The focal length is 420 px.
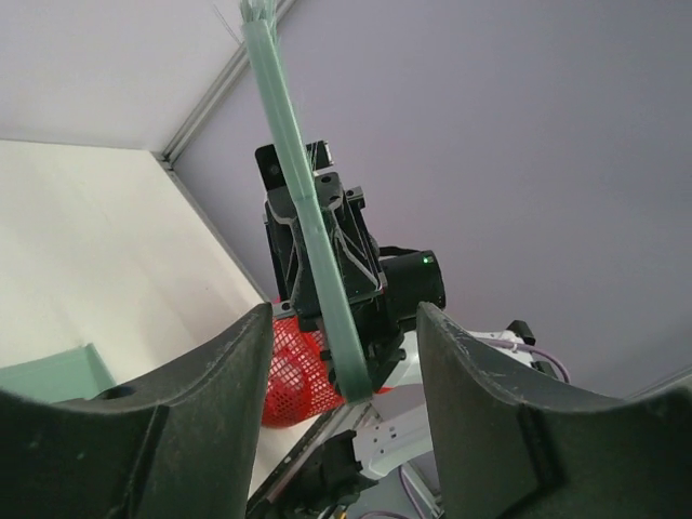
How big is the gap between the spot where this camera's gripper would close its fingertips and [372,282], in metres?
0.12

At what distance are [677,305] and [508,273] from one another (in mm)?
285

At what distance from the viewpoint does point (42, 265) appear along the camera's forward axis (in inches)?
23.76

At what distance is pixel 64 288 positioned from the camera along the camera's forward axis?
607 millimetres

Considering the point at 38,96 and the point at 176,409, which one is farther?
the point at 38,96

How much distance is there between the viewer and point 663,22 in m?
0.67

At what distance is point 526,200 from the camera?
786mm

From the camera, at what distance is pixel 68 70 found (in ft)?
2.25

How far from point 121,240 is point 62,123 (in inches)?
9.69

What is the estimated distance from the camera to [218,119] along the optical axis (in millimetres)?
995

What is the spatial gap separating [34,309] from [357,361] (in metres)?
0.59

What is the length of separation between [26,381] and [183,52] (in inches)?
25.22

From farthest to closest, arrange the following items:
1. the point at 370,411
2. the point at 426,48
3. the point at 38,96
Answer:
1. the point at 370,411
2. the point at 426,48
3. the point at 38,96

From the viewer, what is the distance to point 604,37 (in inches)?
27.42

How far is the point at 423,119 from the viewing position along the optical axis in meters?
0.82

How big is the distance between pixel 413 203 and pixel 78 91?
0.64 meters

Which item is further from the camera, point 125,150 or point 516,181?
point 125,150

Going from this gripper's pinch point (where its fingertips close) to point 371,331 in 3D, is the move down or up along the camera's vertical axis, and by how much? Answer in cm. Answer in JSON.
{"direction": "down", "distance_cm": 4.7}

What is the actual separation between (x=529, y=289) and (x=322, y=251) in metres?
0.75

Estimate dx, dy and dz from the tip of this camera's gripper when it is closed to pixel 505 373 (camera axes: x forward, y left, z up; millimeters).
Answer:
(-56, -36, -7)

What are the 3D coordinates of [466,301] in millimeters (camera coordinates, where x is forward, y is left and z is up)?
(859, -237, -78)

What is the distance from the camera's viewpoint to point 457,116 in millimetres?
801

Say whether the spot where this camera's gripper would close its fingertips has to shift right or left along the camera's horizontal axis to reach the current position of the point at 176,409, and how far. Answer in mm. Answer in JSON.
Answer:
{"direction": "left", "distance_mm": 25}

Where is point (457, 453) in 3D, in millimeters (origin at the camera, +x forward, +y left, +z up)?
(94, -24, -43)

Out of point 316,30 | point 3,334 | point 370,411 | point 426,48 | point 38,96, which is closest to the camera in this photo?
point 3,334

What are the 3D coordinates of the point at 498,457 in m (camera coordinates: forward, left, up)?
(0.070, -0.025, -0.033)

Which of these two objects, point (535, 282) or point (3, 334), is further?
point (535, 282)
